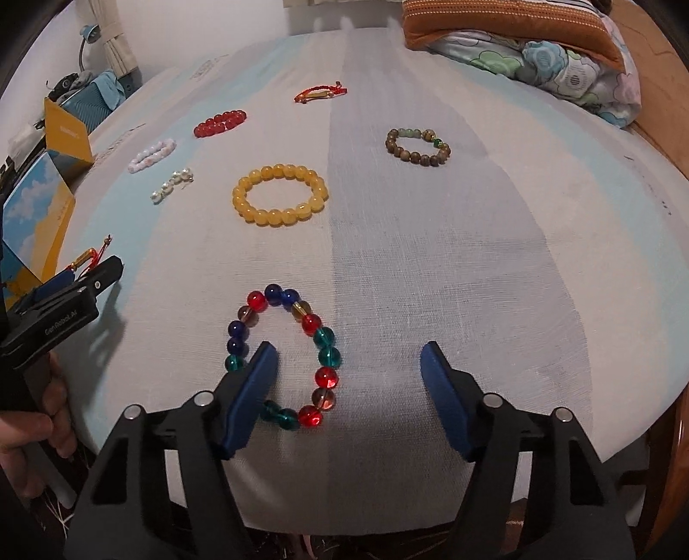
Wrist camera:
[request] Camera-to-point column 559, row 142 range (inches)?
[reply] That's 9.2 inches.
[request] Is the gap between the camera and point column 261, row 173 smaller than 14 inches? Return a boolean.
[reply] True
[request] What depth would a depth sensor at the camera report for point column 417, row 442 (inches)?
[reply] The camera is 3.9 inches from point column 417, row 442.
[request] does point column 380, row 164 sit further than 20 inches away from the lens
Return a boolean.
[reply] False
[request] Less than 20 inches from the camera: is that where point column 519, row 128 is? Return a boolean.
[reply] True
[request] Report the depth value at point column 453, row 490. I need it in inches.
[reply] Maybe 3.3 inches.
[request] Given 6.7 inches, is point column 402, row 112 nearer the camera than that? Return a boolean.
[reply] False
